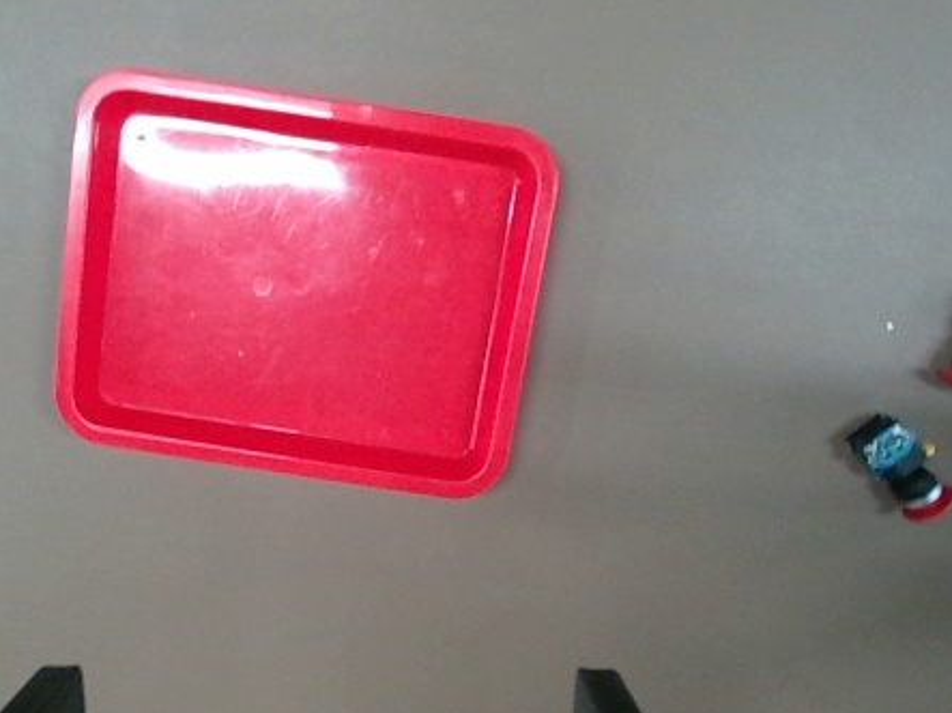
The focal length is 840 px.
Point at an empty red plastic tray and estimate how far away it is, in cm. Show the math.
Position in the image: (308, 286)
Edges: (66, 251), (533, 320)
Span in pixels = √((533 − 66)² + (320 − 251)²) = 472 px
True span ≈ 33.4 cm
Distance from the camera = focal length × true span / span in pixels = 840 × 33.4 / 472 = 59.4 cm
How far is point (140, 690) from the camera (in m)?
0.684
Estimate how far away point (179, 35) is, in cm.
58.0
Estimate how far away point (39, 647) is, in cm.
67.9
